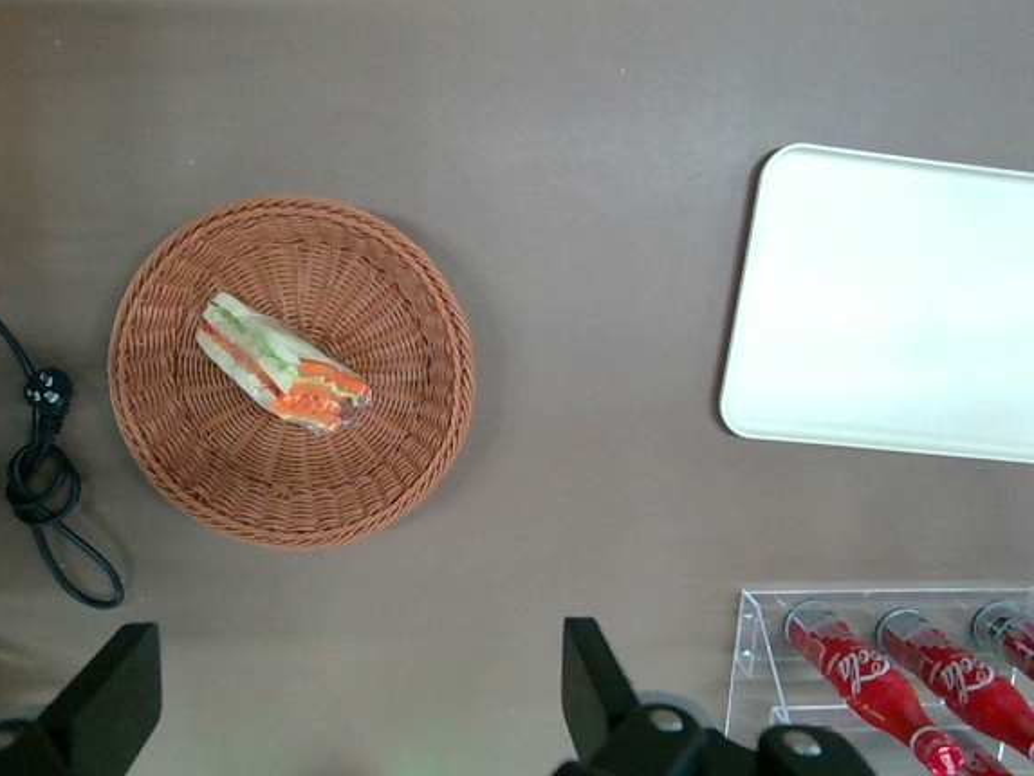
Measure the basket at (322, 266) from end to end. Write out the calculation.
True span ≈ 29.2 cm
Opposite edges: (109, 372), (471, 372)
Apparent span = 471 − 109 = 362 px
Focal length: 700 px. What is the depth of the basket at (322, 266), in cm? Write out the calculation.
Depth = focal length × true span / apparent span = 700 × 29.2 / 362 = 56.5 cm
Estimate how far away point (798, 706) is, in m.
0.692
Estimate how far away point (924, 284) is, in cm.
63.4
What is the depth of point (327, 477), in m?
0.625
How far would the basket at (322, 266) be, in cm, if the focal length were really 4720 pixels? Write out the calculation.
Depth = focal length × true span / apparent span = 4720 × 29.2 / 362 = 380.7 cm
